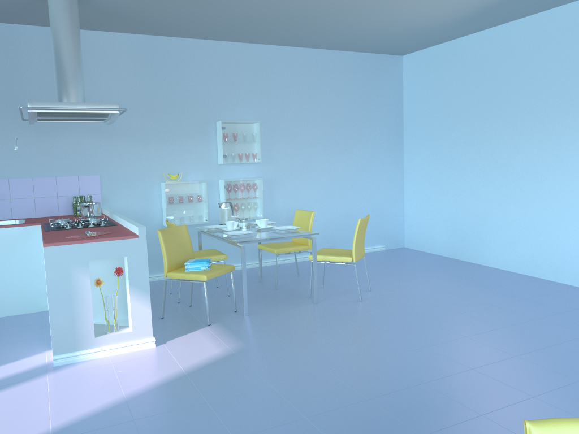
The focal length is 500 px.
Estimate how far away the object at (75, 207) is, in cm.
467.1
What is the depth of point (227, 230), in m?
4.49
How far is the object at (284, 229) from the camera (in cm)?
441.9
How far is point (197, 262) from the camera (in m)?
3.93
